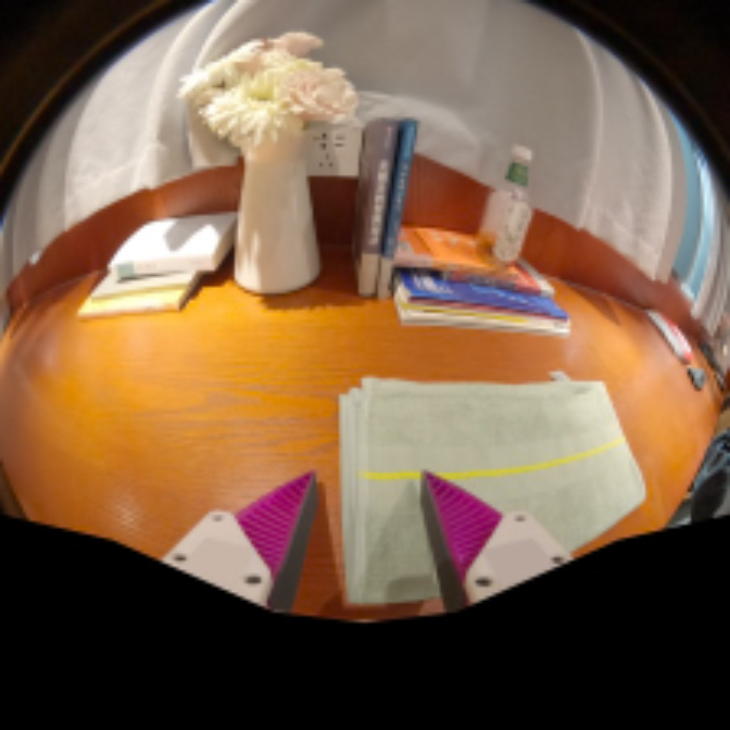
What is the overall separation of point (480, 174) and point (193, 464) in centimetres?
56.5

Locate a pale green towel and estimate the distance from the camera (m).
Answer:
(483, 451), 0.226 m

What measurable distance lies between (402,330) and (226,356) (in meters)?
0.204

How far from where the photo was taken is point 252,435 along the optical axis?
0.729 feet

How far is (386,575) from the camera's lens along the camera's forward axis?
15.2 centimetres

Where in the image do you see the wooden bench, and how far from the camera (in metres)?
[197,392], 0.244 metres

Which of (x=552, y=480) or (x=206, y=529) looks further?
(x=552, y=480)

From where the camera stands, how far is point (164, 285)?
0.331 metres

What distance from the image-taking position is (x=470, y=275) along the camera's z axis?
15.34 inches

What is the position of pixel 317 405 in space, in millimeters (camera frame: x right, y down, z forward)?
(-43, 37, 252)

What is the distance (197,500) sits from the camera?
0.173 metres

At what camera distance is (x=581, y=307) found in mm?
476

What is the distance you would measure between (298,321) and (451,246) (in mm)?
277

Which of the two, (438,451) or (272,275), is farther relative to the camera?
(272,275)

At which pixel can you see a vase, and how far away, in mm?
(278, 223), 311 mm

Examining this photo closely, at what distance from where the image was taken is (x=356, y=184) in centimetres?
40.9

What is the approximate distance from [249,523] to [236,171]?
51.6cm

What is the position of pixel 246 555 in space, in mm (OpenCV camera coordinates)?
(-40, 63, 72)

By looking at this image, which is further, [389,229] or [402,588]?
[389,229]

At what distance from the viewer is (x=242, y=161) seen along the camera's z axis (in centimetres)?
35.8
